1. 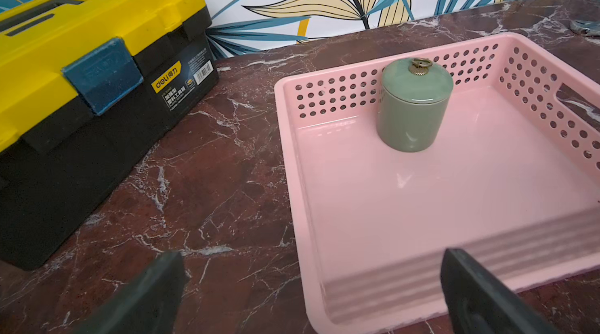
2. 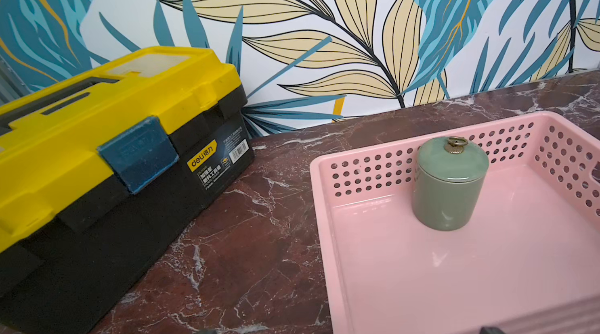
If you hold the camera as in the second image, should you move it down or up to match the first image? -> down
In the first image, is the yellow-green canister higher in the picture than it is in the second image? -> yes
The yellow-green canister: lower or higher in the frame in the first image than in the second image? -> higher
